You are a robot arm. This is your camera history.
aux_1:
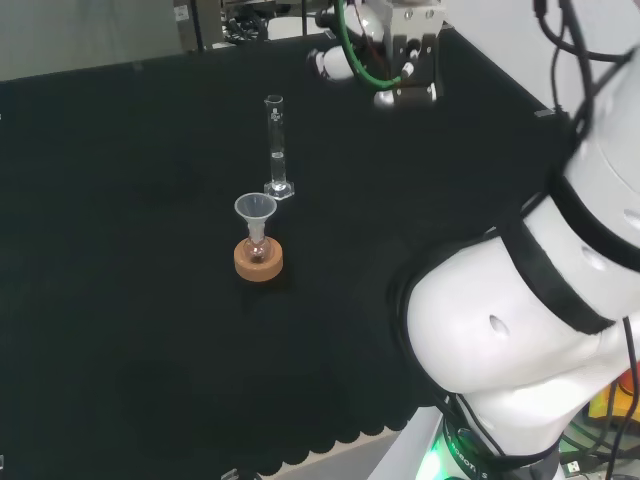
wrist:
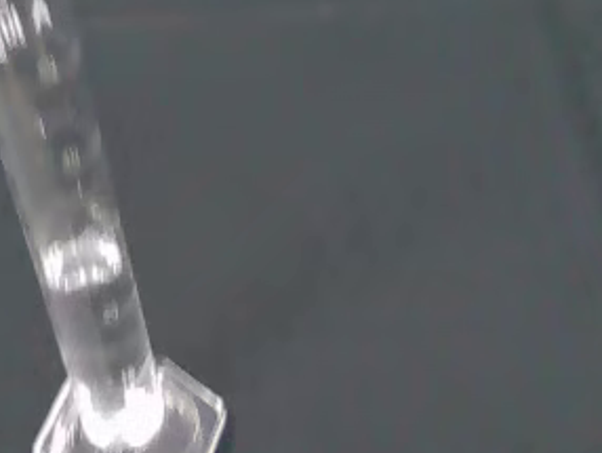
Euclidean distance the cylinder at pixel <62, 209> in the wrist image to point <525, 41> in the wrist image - 275 mm
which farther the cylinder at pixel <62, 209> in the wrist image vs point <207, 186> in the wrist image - point <207, 186> in the wrist image
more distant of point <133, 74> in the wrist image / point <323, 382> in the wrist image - point <133, 74> in the wrist image
